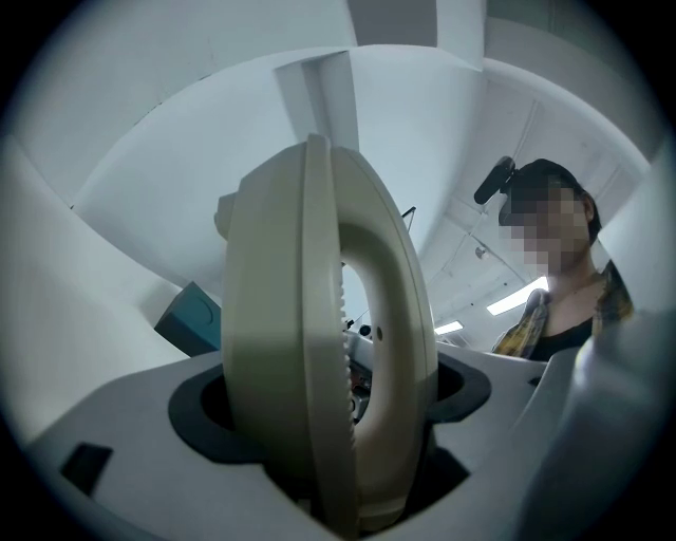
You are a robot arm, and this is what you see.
Looking through the camera, the spot at pixel (217, 148) is about 0.332m away.
Looking through the camera, the spot at pixel (385, 124) is about 0.448m away.
Looking through the camera, the spot at pixel (320, 156) is about 0.074m away.
Looking through the camera, the spot at pixel (447, 182) is about 1.217m away.
Looking through the camera, the spot at pixel (202, 337) is about 0.248m away.
Looking through the camera, the spot at pixel (209, 161) is about 0.341m away.
